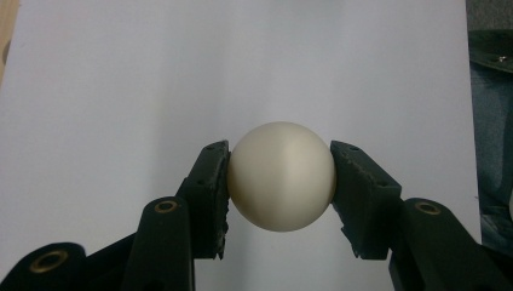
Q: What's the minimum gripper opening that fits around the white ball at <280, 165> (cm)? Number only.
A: 3.3
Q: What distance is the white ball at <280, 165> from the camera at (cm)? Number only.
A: 7.3
